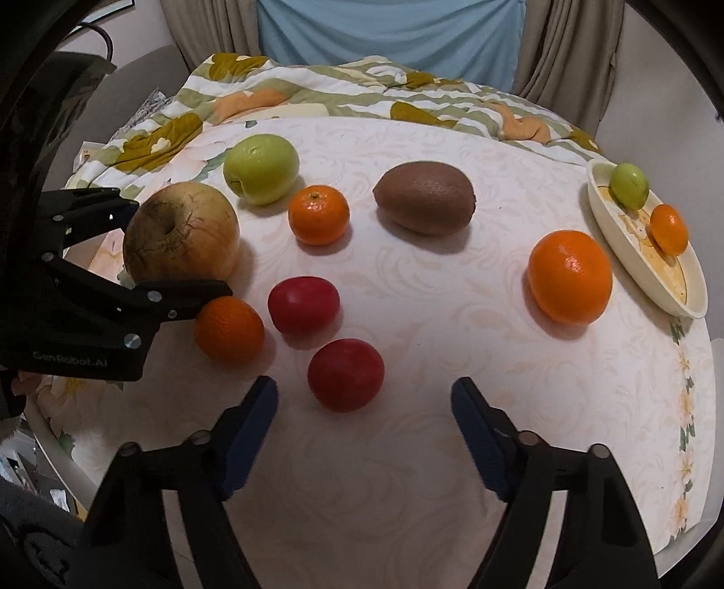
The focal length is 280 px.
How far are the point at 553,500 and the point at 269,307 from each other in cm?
18.0

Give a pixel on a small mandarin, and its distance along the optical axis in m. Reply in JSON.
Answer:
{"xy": [229, 329], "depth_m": 0.113}

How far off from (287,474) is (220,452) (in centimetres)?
6.0

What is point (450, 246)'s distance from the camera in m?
0.167

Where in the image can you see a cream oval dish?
[634,254]

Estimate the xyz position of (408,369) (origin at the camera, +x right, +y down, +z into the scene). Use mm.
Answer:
(22, 29, 133)

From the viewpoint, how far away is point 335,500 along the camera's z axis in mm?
104

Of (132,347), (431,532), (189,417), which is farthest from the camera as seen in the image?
(189,417)

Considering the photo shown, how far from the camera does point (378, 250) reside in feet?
0.546

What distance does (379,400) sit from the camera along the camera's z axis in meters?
0.126

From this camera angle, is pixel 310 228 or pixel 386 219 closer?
pixel 310 228

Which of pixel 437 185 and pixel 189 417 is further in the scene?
pixel 437 185

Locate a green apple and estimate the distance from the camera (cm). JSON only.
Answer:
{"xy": [263, 170], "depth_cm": 15.6}

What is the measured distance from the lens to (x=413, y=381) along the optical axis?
0.130 meters

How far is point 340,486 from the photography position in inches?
4.21

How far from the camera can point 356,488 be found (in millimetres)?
107

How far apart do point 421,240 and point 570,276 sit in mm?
93

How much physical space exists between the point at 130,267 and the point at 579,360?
0.849ft

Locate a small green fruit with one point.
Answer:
(629, 186)

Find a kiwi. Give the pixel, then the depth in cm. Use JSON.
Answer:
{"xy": [426, 197], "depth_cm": 14.3}

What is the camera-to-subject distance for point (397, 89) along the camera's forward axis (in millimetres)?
756

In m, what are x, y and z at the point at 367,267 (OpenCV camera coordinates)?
(0.003, -0.025, 0.161)

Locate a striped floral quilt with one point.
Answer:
(317,100)
